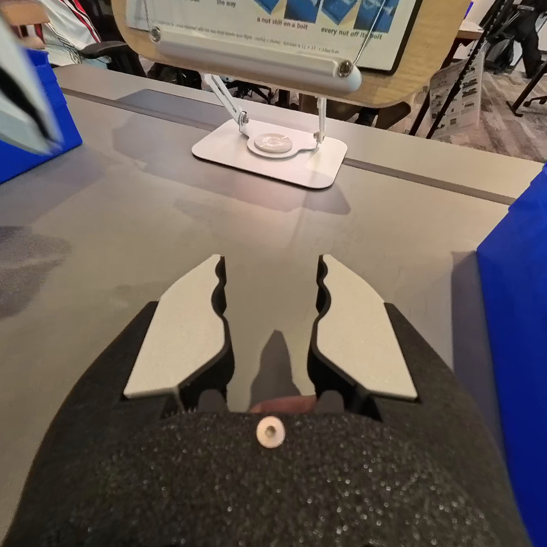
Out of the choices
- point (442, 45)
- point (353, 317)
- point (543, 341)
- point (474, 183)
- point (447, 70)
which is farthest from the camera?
point (447, 70)

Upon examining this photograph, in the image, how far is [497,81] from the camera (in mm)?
3725

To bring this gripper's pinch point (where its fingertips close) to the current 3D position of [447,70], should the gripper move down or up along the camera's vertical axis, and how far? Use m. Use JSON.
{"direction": "up", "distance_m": 1.391}

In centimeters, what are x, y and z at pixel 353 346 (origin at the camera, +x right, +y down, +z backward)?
(2.5, 2.3, -7.3)

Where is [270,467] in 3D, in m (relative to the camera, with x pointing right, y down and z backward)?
(-0.001, 0.037, -0.044)

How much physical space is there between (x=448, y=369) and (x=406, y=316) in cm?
15.5

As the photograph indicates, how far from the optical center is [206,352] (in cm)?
7.0

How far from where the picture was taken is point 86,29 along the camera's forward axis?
90.1 cm

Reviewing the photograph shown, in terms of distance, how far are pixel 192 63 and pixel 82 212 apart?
203 mm

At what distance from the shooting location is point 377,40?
0.197m

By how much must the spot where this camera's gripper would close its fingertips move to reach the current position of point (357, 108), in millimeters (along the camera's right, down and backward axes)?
(513, -1001, -1259)

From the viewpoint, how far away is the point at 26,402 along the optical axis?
149 millimetres

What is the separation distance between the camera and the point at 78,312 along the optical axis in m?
0.189

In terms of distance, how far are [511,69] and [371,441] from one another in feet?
22.678

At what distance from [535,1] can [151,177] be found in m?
6.723

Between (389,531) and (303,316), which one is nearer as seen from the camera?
(389,531)

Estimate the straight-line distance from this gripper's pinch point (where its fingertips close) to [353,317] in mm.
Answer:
71

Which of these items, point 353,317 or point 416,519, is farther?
point 353,317

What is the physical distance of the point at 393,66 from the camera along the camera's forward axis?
20.0cm

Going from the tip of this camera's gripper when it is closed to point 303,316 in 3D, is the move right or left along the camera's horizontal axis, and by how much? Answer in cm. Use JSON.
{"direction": "right", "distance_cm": 2.6}

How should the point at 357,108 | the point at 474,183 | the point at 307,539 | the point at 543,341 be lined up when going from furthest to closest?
the point at 357,108 > the point at 474,183 > the point at 543,341 > the point at 307,539

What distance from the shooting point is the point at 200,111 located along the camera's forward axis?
458mm

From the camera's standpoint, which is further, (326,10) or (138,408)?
(326,10)

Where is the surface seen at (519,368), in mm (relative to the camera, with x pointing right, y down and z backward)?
(168, 65, -157)

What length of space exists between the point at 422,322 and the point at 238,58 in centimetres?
29.8

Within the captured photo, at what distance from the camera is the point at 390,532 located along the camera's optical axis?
1.47 inches

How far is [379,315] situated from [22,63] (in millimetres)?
248
